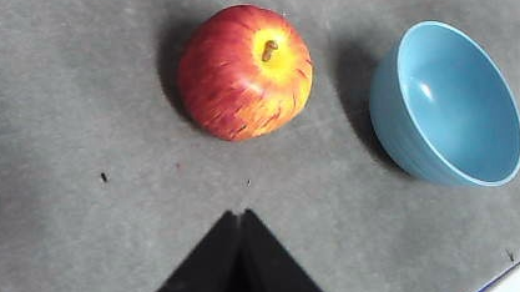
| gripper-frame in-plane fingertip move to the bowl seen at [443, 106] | Right by 161 mm; down by 101 mm |
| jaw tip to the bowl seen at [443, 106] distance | 369 mm |
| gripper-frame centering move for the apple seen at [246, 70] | Right by 2 mm; down by 23 mm |
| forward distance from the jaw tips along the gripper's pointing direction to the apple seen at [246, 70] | 176 mm |
